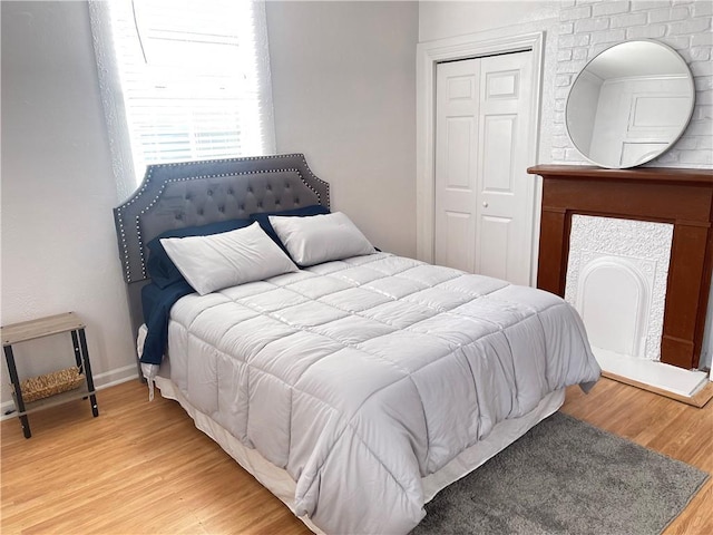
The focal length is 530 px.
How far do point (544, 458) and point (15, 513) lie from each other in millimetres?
2239

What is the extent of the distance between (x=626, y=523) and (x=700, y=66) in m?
2.37

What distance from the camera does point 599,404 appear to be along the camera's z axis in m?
2.81

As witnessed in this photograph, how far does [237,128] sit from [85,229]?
3.81 ft

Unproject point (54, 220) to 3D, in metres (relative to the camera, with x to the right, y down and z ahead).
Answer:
(-1.65, -0.26, 2.89)

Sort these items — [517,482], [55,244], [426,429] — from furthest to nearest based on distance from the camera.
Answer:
[55,244]
[517,482]
[426,429]

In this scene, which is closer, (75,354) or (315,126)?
(75,354)

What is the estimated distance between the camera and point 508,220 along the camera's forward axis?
13.4 ft

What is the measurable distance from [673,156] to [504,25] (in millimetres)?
1517

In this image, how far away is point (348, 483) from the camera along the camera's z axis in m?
1.69

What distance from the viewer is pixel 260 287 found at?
2877 millimetres

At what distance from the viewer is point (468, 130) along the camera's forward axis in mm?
4215

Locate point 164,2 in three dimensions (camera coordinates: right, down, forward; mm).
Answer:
(-1121, -1543, 3086)

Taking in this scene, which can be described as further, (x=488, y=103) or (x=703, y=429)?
(x=488, y=103)

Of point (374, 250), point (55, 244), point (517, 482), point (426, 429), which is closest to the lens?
point (426, 429)

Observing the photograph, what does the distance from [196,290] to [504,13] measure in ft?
9.34

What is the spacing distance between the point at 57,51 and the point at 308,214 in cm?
170

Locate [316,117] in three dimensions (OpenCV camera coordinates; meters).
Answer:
(-0.29, -1.10, 3.90)

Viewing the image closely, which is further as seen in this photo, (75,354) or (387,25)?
(387,25)

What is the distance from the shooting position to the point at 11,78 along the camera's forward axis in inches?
105

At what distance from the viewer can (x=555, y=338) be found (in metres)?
2.45

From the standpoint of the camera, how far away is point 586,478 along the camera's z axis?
7.29 feet

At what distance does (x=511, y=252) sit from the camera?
4.10 meters
